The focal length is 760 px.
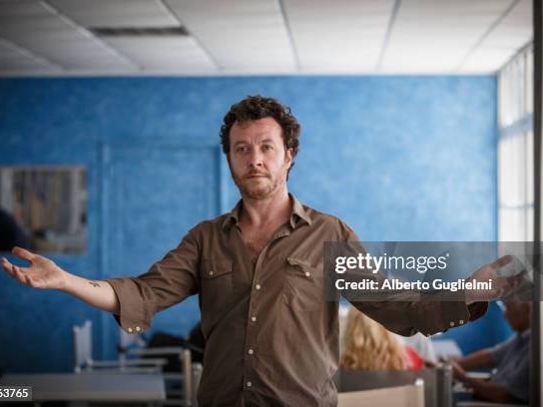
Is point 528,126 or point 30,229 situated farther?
point 30,229

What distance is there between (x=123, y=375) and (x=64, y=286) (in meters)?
2.54

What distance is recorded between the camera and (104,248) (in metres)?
7.17

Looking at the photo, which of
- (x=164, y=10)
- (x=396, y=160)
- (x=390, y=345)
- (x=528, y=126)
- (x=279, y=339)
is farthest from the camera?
(x=396, y=160)

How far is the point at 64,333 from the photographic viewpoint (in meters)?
7.18

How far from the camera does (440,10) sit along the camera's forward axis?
187 inches

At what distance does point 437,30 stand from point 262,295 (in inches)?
154

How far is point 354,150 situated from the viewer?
705 centimetres

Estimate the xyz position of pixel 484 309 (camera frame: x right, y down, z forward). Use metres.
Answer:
(0.51, 0.26, 1.82)

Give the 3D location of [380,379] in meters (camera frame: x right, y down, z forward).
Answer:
(0.51, 0.82, 3.54)

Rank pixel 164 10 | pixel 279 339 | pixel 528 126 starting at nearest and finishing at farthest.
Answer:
pixel 279 339 → pixel 164 10 → pixel 528 126

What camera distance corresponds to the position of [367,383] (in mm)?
3547

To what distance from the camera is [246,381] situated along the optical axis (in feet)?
6.10

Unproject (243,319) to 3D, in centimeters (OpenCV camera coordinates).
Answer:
(-7, 29, 189)

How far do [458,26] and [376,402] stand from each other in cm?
341

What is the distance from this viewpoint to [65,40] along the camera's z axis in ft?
18.8

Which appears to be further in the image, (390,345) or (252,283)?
(390,345)

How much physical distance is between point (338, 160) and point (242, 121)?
16.8 ft

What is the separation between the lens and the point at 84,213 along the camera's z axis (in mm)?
7204

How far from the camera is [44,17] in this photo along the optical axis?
196 inches

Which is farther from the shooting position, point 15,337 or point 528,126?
point 15,337

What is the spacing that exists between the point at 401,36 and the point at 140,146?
282cm

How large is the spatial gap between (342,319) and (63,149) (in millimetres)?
3534
